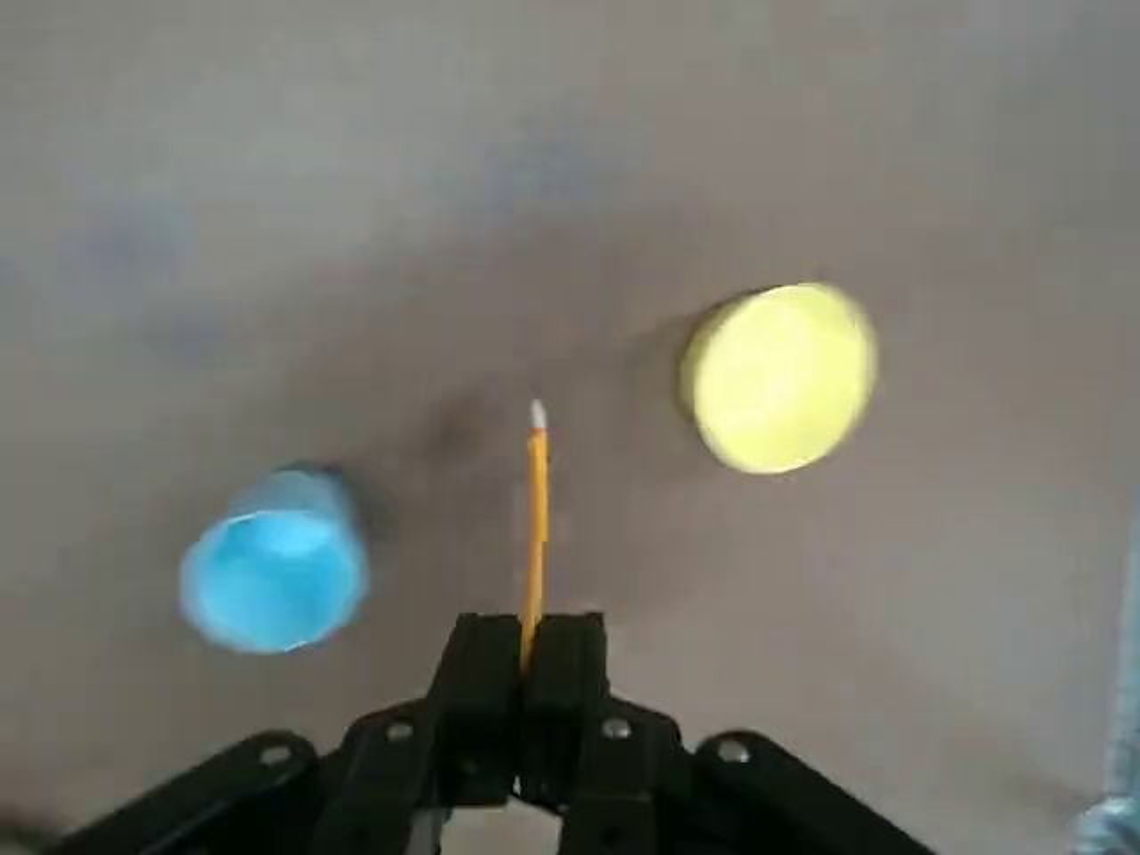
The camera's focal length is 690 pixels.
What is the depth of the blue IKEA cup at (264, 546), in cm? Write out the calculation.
Physical size ≈ 8.6 cm
Edges: (248, 488), (293, 648)
Apparent size = √((293 − 248)² + (648 − 488)²) = 166 px
Depth = focal length × physical size / apparent size = 690 × 8.6 / 166 = 35.7 cm
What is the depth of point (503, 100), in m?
0.37
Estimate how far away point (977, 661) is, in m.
0.63
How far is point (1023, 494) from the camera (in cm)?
58.3
